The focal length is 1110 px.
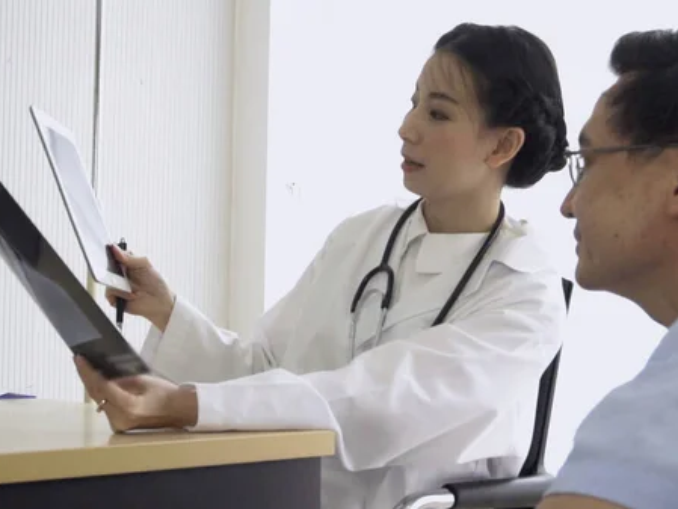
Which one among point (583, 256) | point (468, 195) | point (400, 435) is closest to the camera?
point (583, 256)

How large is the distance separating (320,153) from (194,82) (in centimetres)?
42

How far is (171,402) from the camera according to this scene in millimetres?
1117

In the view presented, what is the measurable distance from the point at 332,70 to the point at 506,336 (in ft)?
5.99

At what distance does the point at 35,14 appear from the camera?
110 inches

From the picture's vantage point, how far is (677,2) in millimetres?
2350

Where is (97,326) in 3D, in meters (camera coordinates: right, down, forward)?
(-0.23, 0.07, 1.03)

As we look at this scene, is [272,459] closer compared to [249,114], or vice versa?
[272,459]

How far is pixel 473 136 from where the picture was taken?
5.63ft

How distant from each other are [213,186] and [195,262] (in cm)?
23

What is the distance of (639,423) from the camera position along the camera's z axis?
2.39 ft

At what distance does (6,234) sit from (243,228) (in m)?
2.27

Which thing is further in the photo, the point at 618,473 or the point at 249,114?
the point at 249,114

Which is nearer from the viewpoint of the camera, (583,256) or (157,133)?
(583,256)

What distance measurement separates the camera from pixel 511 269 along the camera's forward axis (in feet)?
5.46

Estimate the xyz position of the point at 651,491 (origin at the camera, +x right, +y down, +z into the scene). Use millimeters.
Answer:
(196, 149, 701)

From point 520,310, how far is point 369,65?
5.39 feet

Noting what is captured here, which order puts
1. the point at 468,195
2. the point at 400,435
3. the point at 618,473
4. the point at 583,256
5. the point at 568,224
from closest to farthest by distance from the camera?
the point at 618,473, the point at 583,256, the point at 400,435, the point at 468,195, the point at 568,224

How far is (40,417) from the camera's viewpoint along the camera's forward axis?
123cm

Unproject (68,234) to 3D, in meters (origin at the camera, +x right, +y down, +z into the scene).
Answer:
(-0.70, -0.05, 2.84)

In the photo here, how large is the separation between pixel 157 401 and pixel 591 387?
5.08ft

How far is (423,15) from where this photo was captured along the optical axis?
293 cm

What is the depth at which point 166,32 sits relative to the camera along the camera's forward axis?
311 centimetres
